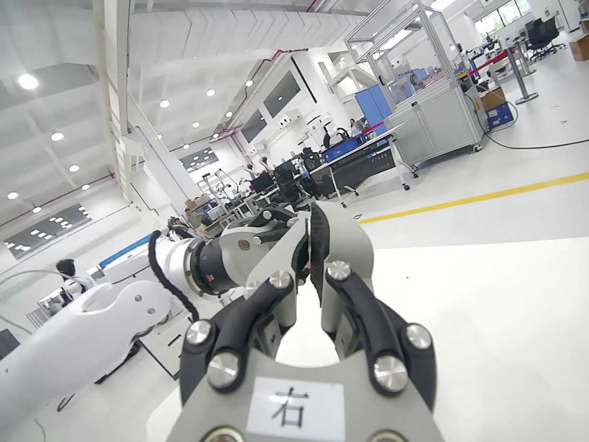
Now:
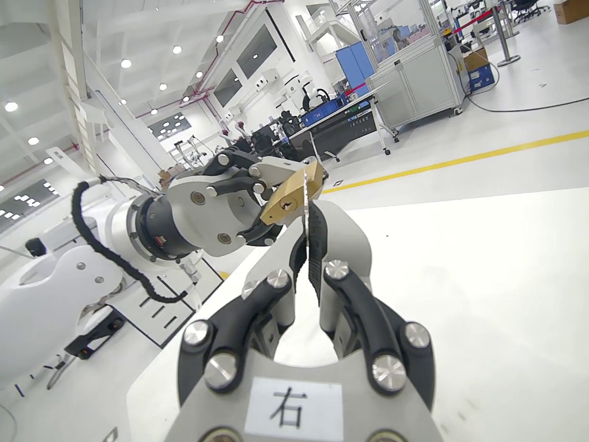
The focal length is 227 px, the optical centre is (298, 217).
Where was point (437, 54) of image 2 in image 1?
[453, 95]
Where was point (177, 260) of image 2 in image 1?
[219, 295]
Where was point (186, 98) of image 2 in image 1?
[215, 135]
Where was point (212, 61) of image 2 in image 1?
[241, 103]
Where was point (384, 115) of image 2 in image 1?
[403, 152]
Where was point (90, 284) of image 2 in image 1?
[143, 314]
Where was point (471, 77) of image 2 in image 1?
[489, 115]
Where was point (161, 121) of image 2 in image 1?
[191, 154]
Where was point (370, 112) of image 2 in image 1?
[388, 150]
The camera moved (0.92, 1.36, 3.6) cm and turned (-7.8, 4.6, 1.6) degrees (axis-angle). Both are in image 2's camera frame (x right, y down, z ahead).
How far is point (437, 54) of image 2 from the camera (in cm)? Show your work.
Same point in image 1: (453, 95)
Lens distortion: too large to triangulate
Estimated depth ≈ 220.0 cm
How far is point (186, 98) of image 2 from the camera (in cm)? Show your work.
Same point in image 1: (215, 135)
Lens distortion: small
Without the rotation = (215, 135) rotated by (7.8, -4.6, -1.6) degrees = (185, 97)
Shift in x = 185 − 186 = -1 px, too small to triangulate
Estimated depth ≈ 591.9 cm
